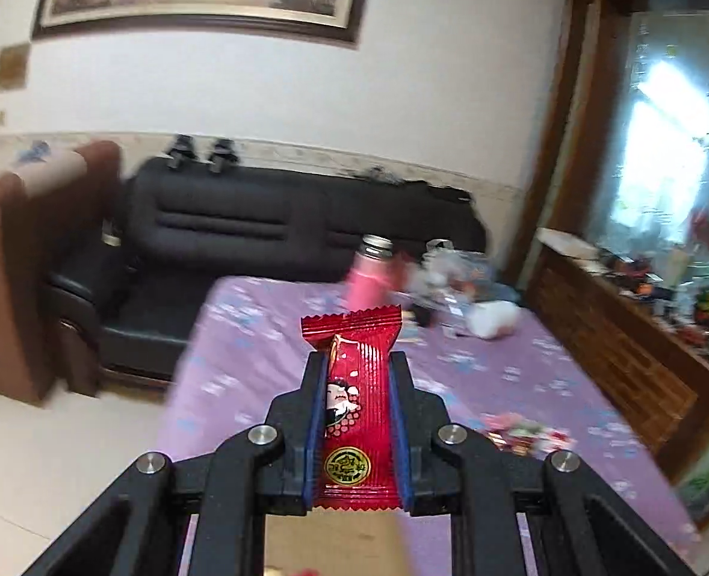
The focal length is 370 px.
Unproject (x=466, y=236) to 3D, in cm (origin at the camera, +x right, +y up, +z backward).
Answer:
(59.6, 27.1, -189.2)

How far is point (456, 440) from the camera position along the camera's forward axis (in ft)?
0.243

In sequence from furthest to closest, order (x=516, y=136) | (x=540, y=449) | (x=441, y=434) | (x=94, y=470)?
(x=516, y=136) > (x=94, y=470) > (x=540, y=449) > (x=441, y=434)

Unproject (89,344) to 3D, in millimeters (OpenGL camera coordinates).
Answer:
(-1019, -234, -1156)

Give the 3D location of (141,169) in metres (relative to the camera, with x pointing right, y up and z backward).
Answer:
(-1.024, 0.553, -1.500)

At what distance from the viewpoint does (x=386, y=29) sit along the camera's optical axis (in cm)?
154.1

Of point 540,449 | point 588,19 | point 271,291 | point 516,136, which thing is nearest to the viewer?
point 540,449

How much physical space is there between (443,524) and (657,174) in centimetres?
181.3

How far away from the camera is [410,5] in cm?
148.7

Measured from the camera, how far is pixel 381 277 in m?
0.837

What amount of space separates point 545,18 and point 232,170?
202.7 cm

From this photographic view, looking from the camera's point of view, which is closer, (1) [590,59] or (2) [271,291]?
(2) [271,291]

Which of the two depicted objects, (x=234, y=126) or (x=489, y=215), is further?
(x=489, y=215)

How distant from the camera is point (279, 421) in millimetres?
83

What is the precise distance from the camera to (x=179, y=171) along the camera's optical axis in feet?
5.079

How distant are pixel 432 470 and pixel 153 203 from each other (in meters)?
1.781

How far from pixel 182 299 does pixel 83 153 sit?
2.710 ft

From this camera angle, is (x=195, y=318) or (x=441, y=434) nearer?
(x=441, y=434)

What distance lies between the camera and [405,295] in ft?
3.210

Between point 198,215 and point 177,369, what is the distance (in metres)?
0.725

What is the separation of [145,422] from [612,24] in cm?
290.6

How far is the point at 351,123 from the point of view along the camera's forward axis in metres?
1.760

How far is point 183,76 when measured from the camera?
1487 millimetres
